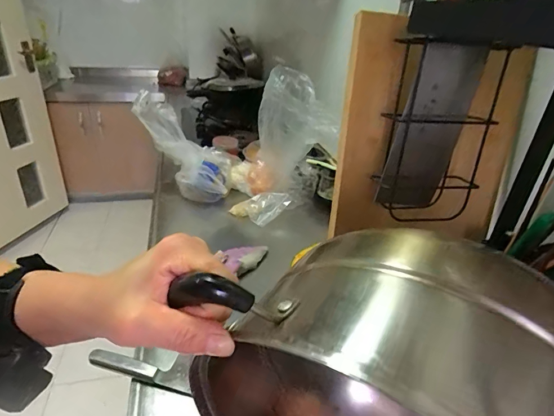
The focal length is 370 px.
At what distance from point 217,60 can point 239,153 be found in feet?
4.919

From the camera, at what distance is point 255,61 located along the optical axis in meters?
2.462

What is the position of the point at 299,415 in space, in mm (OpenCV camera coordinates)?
(22, 208, 368)

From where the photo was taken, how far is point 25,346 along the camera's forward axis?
10.37 inches

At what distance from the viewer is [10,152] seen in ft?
7.034

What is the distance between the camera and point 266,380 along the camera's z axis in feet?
1.232

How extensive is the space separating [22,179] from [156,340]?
2.577m

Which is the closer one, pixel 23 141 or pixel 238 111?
pixel 238 111

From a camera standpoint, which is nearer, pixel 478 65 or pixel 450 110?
pixel 478 65

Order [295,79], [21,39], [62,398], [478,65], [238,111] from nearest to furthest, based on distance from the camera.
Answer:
[478,65] → [62,398] → [295,79] → [238,111] → [21,39]

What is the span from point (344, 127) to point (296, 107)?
0.392 m

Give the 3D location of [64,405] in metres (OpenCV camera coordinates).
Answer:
(-0.471, 0.435, 0.792)

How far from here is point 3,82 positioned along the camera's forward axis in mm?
2000

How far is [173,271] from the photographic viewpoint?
21.8 centimetres

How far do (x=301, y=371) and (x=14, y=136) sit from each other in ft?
7.932

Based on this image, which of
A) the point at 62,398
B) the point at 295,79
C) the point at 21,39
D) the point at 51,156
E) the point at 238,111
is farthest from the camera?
the point at 51,156

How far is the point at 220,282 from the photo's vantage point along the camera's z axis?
0.200 meters

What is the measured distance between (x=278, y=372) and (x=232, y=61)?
2.383 meters

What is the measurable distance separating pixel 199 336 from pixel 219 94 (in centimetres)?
174.8

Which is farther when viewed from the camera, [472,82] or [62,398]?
[62,398]

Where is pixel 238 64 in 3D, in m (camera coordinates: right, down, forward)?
(-0.253, -0.950, 2.416)

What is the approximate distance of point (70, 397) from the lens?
80.1cm

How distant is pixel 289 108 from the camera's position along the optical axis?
0.881m
